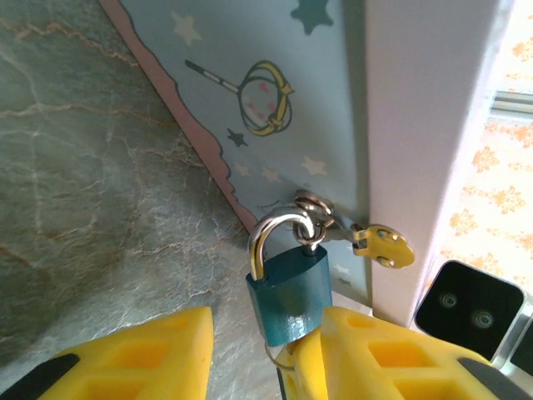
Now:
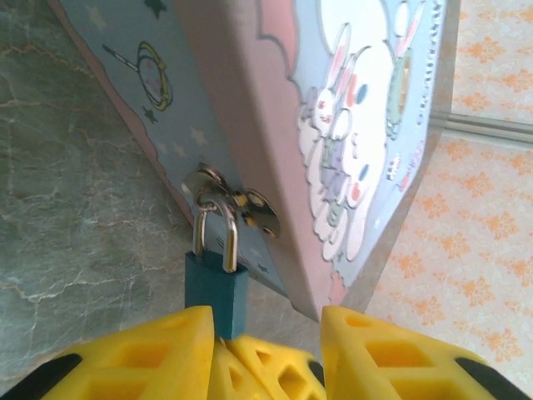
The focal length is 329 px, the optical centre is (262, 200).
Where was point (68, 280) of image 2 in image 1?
[111, 326]
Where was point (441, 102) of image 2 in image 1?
hidden
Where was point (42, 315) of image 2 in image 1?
hidden
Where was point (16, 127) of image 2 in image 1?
[41, 142]
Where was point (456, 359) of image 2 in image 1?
on the gripper
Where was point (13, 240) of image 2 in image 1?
[46, 291]
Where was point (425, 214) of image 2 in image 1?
hidden
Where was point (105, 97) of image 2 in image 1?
[148, 92]
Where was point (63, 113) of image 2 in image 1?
[99, 118]
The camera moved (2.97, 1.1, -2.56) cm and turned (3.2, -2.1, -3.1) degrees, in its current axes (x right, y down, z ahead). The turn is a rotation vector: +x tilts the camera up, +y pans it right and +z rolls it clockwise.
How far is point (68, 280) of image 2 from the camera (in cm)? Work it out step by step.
In image 1: (111, 326)
Lens distortion: small
Without the rotation = (111, 326) rotated by (-3.2, 2.1, 3.1) degrees = (115, 337)
Disparity in y = 337 - 280 = 57 px
Pixels from centre = 337 - 200 = 137 px
Depth = (focal length * move down - pixels from centre * move ahead) / disparity = (329 * 1.1 - 137 * (-2.56)) / 57 = (361.9 - (-350.72)) / 57 = 712.62 / 57 = 12.5 cm
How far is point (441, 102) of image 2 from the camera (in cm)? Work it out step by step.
In image 1: hidden, so can't triangulate
Depth by eye ~ 57.4 cm
